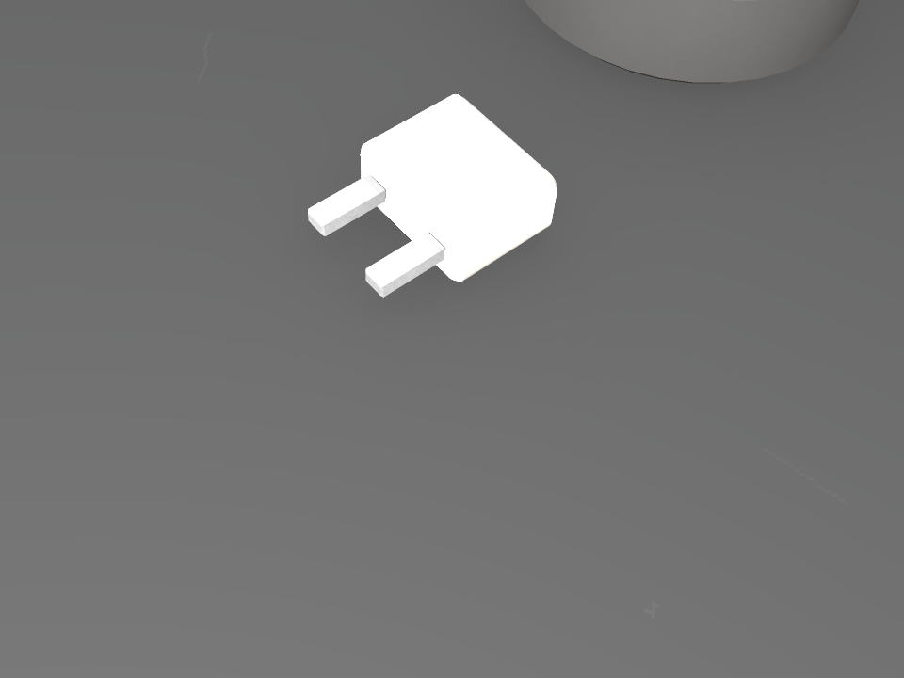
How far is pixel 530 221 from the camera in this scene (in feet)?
0.872

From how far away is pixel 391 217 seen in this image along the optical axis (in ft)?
0.901

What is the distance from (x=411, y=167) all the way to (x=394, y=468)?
0.071 metres

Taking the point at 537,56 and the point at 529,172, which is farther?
the point at 537,56

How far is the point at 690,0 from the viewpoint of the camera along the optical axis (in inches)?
11.09

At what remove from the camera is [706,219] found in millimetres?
281

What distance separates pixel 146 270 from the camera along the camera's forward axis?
26.5 cm

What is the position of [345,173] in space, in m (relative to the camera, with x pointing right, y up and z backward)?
(-0.027, 0.041, -0.285)

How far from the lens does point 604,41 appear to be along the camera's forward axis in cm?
30.1

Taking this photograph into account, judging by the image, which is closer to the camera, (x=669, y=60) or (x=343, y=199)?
(x=343, y=199)

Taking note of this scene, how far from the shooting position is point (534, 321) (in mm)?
262

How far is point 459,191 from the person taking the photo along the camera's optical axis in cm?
25.9

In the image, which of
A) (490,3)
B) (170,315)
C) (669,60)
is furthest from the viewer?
(490,3)

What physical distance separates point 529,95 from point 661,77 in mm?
35

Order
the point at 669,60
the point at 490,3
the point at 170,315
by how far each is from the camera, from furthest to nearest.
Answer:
the point at 490,3
the point at 669,60
the point at 170,315

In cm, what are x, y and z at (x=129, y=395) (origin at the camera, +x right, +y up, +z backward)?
(-6.9, -1.2, -24.6)

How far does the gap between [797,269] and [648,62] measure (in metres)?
0.069

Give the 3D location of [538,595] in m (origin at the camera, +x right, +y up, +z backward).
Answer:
(0.017, -0.050, -0.225)

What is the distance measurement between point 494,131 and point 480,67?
0.045 meters

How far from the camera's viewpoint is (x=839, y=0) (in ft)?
0.970

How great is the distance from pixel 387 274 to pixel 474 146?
39 mm

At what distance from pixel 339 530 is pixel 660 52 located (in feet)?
0.497
